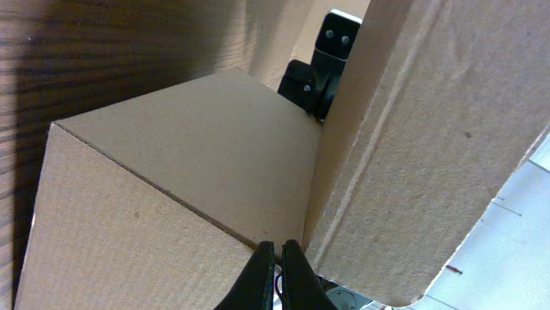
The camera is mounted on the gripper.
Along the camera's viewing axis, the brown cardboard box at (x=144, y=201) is 9.4 cm out.
